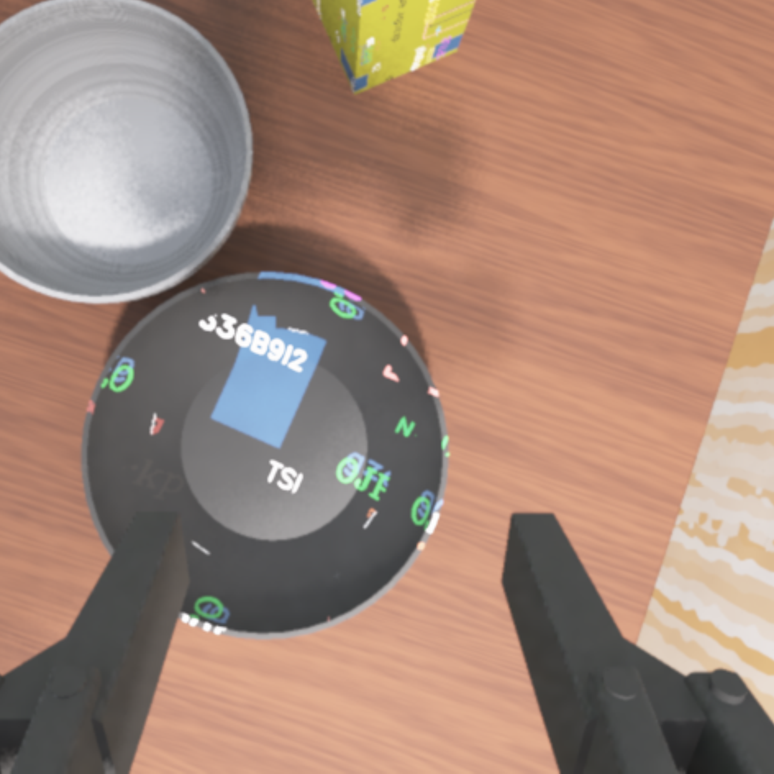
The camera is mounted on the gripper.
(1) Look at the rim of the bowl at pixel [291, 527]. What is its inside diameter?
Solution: 13.8 centimetres.
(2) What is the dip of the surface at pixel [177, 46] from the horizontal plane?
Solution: 70 deg.
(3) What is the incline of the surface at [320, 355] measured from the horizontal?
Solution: 43 deg.
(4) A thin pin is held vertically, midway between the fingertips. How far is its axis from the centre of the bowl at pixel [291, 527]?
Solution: 2.9 centimetres.
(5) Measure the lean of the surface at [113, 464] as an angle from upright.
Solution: 35 deg.
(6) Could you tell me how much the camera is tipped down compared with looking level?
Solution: 85 deg.
